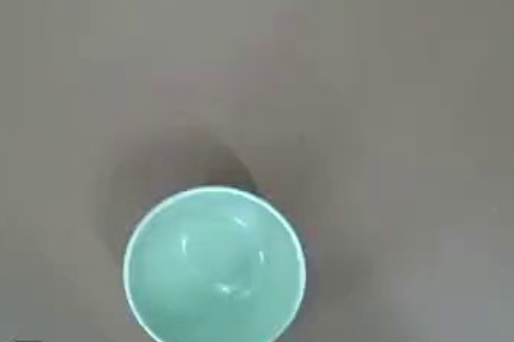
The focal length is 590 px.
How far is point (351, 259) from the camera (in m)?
0.445
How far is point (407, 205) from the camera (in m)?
0.439
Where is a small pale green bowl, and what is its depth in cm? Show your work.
Location: (214, 259)
Edge pixels: (124, 274), (305, 274)
Apparent size = 305 - 124 = 181 px
Physical size ~ 12.1 cm
Distance from the camera = focal length * physical size / apparent size = 590 * 12.1 / 181 = 39.4 cm
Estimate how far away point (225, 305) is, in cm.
42.2
